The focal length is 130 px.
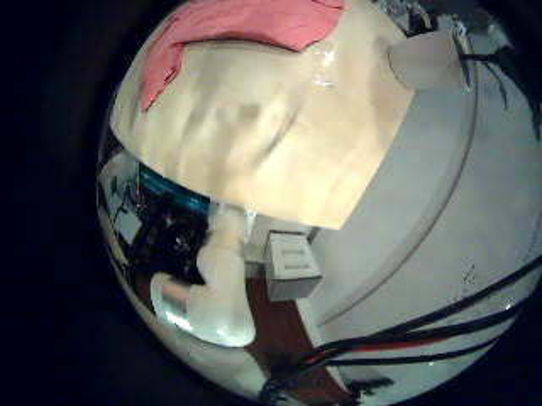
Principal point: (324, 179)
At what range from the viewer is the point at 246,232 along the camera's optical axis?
10.44 inches

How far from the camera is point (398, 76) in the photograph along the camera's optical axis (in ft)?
0.923

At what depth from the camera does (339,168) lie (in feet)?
1.119

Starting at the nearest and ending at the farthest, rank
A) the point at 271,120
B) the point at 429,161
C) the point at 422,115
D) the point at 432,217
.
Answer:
the point at 271,120, the point at 432,217, the point at 429,161, the point at 422,115

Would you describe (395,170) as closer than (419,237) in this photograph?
No

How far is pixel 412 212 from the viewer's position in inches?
24.67

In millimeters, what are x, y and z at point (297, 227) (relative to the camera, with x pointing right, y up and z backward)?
(-293, -511, -1263)

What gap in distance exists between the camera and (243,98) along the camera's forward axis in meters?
0.194

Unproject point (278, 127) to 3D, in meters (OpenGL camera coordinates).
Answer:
(-0.097, 0.107, -0.245)

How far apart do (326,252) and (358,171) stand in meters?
1.014

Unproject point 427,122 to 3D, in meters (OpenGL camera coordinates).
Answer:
(0.670, 0.368, -0.641)

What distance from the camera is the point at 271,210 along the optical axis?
1.020 feet

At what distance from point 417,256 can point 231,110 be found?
94.0 cm

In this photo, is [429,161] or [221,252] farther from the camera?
[429,161]

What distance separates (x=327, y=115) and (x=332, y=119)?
1.5 cm

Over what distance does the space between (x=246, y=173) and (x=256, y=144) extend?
68mm

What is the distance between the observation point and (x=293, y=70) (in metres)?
0.207

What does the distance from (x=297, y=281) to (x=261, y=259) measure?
0.754 meters

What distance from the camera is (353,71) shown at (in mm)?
250

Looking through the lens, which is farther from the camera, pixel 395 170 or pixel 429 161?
pixel 395 170

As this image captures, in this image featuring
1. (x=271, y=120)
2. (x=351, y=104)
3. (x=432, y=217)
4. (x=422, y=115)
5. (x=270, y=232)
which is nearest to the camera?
(x=271, y=120)

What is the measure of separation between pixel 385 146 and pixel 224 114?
434 millimetres

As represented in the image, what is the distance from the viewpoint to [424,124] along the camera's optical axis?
0.660m
